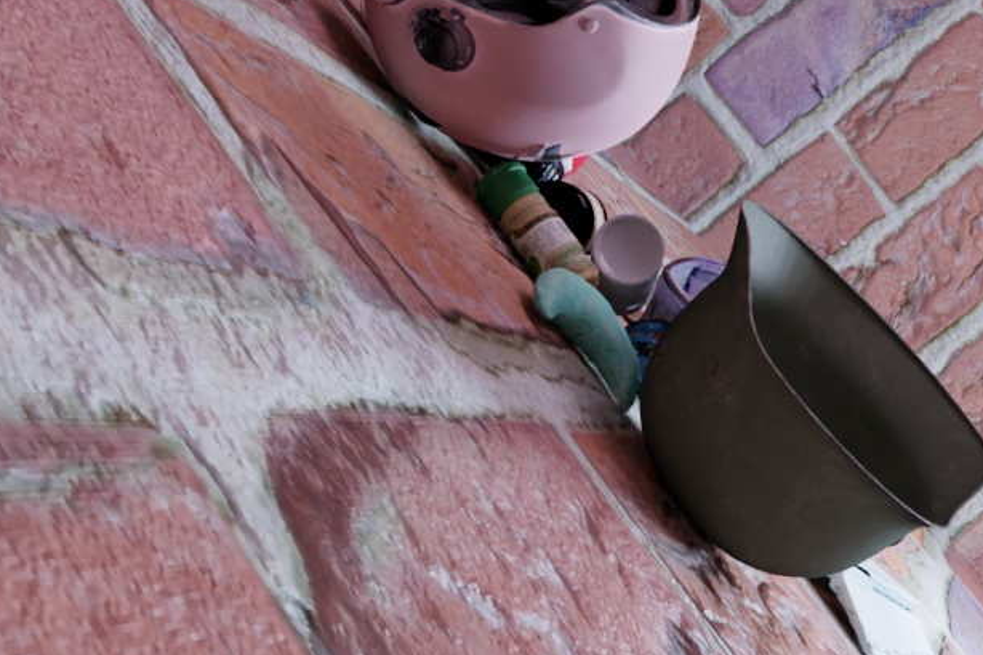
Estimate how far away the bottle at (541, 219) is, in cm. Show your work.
Edge pixels: (500, 163), (593, 284)
Real size ≈ 10.9 cm
Size in pixels = √((593 − 500)² + (284 − 163)²) = 153 px
Focal length ≈ 1470 px
Depth = focal length × real size ÷ size in pixels = 1470 × 10.9 ÷ 153 = 104.7 cm
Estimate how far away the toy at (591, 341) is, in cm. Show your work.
Edge pixels: (539, 273), (638, 390)
Real size ≈ 10.0 cm
Size in pixels = √((638 − 539)² + (390 − 273)²) = 153 px
Depth = focal length × real size ÷ size in pixels = 1470 × 10.0 ÷ 153 = 96.1 cm
